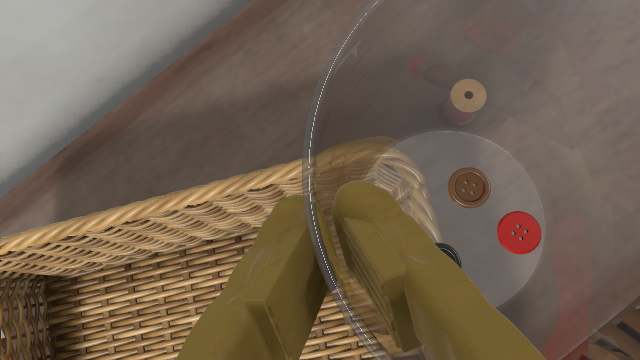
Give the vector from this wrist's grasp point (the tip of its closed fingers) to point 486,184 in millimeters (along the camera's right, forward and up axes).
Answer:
(80, 101, 12)

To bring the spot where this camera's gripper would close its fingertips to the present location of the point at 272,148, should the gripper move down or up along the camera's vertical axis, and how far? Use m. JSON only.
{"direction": "up", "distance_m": 0.043}

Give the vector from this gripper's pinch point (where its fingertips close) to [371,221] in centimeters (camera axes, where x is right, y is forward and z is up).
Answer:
(0.8, -2.3, 0.4)

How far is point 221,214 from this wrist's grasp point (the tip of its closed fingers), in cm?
22.3

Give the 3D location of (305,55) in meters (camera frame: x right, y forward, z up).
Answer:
(-0.014, 0.433, 0.117)

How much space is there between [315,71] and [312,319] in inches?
13.49

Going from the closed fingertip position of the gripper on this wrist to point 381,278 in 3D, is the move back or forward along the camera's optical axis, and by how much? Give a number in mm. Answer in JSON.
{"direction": "back", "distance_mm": 41}

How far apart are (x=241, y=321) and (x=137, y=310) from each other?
0.353 meters

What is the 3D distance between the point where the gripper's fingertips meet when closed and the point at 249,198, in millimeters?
193

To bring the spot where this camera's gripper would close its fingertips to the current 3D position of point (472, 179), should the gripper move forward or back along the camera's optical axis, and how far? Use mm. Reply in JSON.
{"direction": "forward", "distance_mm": 103}

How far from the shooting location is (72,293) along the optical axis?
415 mm

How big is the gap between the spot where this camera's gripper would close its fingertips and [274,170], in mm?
157

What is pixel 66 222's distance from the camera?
11.64 inches

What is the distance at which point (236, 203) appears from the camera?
32.0 cm

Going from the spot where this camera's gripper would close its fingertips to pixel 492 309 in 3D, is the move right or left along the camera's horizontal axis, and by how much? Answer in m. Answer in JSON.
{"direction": "right", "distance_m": 0.025}

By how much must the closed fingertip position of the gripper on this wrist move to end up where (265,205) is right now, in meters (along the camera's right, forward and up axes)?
(-0.045, 0.208, -0.005)

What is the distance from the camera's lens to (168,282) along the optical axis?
406 mm

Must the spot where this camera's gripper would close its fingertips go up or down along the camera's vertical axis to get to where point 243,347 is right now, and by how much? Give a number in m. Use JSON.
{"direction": "down", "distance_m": 0.020}

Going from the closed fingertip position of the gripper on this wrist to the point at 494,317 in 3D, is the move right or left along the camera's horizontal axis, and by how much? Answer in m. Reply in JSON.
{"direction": "right", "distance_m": 0.025}

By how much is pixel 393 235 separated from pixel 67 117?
16.79 inches
